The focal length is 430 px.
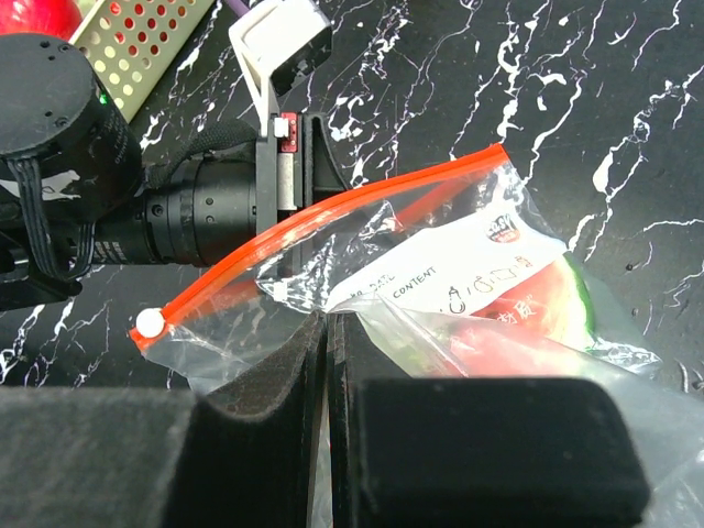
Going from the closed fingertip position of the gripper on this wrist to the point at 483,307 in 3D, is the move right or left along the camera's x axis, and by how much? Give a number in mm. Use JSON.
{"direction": "right", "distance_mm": 73}

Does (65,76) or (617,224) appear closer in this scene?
(65,76)

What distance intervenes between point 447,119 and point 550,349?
17.2cm

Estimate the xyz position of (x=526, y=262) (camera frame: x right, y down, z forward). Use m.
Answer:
(0.092, -0.003, 0.229)

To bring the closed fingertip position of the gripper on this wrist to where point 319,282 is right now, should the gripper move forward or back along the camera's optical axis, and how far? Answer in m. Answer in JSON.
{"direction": "forward", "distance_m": 0.066}

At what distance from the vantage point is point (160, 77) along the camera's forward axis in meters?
0.411

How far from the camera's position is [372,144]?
0.318 meters

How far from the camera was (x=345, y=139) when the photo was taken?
1.073 ft

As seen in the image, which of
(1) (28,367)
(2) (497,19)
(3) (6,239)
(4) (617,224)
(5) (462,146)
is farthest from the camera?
(1) (28,367)

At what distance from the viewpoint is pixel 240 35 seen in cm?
21.2

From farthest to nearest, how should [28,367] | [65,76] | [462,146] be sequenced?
[28,367]
[462,146]
[65,76]

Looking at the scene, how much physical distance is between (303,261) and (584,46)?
245 mm

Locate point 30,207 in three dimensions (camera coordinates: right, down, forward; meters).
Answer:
(-0.124, -0.023, 0.164)

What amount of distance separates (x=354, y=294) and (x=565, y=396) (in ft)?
0.607

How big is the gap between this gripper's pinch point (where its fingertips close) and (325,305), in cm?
6.4

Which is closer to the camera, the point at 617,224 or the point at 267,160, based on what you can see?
the point at 267,160

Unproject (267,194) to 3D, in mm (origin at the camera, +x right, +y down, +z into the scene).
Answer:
(-41, -35, 207)

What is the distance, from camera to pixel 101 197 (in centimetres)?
18.3

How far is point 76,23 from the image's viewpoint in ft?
1.423

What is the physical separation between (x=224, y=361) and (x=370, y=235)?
102mm

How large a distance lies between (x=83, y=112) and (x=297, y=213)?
0.094 metres

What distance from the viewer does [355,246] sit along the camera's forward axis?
0.224 metres

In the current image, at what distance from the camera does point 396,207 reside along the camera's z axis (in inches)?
8.89

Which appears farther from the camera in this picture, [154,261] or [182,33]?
[182,33]

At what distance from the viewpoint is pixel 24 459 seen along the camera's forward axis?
3.1cm

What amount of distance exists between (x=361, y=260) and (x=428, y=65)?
0.187 m

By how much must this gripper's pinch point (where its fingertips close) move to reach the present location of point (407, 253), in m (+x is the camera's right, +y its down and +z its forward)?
(0.037, -0.024, 0.079)
